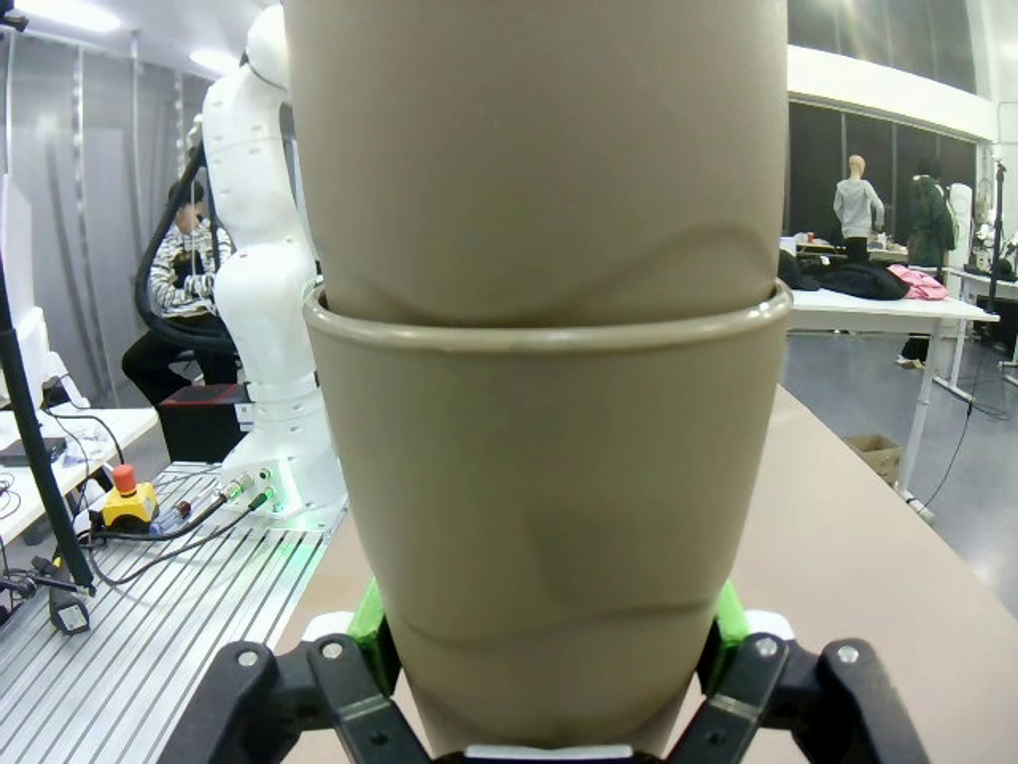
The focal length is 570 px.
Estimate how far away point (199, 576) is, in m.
0.67
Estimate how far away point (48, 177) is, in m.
2.48
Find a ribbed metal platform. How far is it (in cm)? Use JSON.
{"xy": [97, 696], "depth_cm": 45.1}
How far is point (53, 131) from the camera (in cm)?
239.6
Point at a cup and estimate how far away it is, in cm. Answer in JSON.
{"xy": [549, 481], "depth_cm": 7.1}
